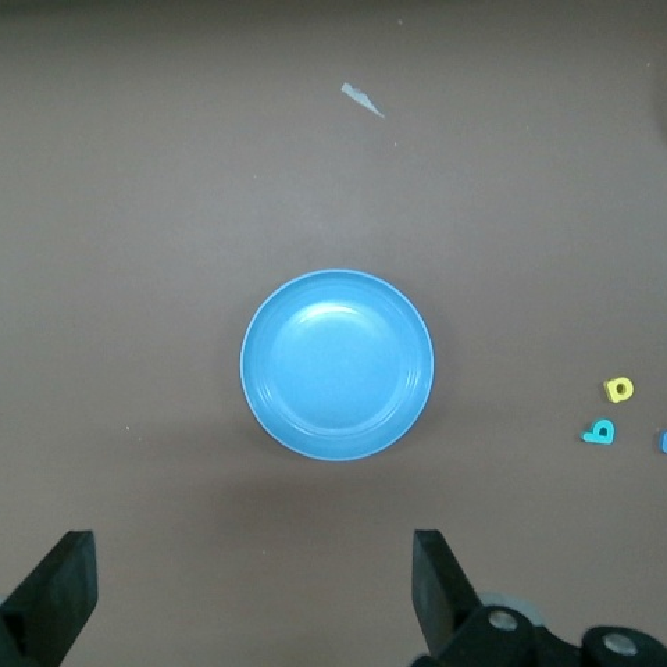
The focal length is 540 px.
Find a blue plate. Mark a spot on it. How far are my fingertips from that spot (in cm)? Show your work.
Where the fingertips would meet: pixel (255, 543), depth ~ 16.4 cm
Blue plate: pixel (335, 348), depth ~ 57.0 cm
Ahead = object depth - fingertip depth = 57.0 - 16.4 = 40.6 cm
Right of the fingertips ~ 5.9 cm
Down from the fingertips ~ -5.3 cm
Total distance = sqrt(ahead**2 + right**2 + down**2) = sqrt(40.6**2 + 5.9**2 + (-5.3)**2) = 41.4 cm
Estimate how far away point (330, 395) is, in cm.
57.2
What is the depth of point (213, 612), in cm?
59.7
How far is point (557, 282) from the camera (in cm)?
56.3
